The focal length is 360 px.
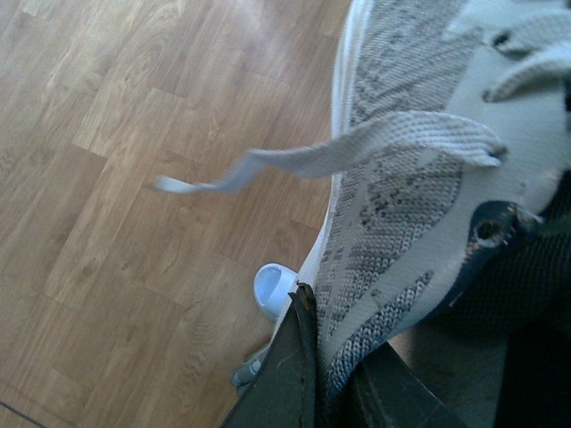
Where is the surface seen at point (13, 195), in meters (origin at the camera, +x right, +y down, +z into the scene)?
(-0.609, -0.051, 0.790)

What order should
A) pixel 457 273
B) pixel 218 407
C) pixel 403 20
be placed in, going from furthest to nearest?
1. pixel 218 407
2. pixel 403 20
3. pixel 457 273

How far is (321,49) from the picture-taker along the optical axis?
72.8 centimetres

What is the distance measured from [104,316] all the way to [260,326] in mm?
319

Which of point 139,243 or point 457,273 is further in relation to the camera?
point 139,243

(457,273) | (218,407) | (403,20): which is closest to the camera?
(457,273)

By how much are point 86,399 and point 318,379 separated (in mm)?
800

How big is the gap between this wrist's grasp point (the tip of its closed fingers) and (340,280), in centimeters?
2.8

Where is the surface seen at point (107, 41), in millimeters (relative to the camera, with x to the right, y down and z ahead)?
(-411, -410, 815)

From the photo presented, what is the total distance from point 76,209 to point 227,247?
0.354 metres

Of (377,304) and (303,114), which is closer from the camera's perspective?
(377,304)

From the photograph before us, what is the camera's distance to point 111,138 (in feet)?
2.530

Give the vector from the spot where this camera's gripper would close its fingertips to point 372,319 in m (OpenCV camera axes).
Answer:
(0.007, -0.002, -0.035)

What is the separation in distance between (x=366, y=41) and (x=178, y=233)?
654 mm

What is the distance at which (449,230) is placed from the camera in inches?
2.63

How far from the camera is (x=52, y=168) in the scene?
2.576 feet

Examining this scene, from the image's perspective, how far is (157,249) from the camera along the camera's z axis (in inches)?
28.06

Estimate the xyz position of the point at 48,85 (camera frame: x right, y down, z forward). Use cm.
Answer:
(-55.3, -31.2, 82.4)

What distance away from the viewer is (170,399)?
663mm

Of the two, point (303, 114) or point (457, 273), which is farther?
point (303, 114)

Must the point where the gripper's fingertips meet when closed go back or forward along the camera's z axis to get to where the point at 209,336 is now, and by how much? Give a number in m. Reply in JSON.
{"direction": "forward", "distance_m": 0.568}

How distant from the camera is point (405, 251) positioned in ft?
0.224

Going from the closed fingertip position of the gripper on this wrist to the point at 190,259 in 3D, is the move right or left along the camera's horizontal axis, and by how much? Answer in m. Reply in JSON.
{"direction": "left", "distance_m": 0.195}

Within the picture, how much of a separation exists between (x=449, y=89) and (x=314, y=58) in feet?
2.327

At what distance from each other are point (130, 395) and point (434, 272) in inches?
30.13

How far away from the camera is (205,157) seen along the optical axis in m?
0.725

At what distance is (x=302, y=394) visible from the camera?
60 mm
